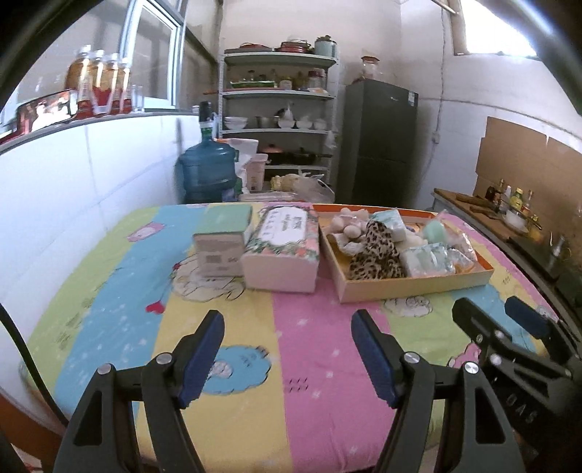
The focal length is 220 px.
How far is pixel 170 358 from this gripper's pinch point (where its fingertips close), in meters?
0.076

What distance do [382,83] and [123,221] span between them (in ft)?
6.440

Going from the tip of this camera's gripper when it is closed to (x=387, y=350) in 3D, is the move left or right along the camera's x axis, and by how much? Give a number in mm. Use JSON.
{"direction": "right", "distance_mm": 40}

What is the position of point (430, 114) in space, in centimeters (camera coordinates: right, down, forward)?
(131.7, -130.8, 145.4)

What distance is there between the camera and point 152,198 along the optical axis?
0.648 meters

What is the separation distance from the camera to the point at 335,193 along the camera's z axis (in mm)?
2223

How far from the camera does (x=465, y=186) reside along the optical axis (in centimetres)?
128.4

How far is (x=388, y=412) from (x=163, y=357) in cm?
17.9

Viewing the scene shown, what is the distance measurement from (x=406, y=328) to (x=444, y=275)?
0.096 metres

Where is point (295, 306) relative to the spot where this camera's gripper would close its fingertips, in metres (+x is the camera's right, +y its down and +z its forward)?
(0.008, 0.024, 0.116)

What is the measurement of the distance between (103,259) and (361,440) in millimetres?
452

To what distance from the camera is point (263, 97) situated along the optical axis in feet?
5.463

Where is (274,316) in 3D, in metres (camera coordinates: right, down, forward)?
(-0.015, 0.066, 0.235)

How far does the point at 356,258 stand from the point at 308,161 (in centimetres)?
185.6

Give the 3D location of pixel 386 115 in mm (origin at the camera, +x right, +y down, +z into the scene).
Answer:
(824, -1170, 1479)

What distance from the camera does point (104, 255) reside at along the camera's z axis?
1.022 ft

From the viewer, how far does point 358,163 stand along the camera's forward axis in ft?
5.710

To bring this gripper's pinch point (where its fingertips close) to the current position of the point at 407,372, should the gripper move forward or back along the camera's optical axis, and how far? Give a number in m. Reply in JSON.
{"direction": "back", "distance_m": 0.065}

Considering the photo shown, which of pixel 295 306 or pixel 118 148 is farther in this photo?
pixel 118 148

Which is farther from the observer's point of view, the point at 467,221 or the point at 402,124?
the point at 402,124

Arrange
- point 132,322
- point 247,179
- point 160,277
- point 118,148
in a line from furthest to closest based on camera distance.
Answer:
point 247,179 → point 118,148 → point 160,277 → point 132,322

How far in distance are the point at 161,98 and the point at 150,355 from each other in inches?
46.79

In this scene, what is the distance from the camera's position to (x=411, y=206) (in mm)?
1995

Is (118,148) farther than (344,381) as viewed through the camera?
Yes

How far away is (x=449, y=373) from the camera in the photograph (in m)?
0.063

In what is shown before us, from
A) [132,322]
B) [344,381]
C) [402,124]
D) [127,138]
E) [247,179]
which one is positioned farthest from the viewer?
[402,124]

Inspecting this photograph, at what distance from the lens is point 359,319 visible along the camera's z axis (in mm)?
105
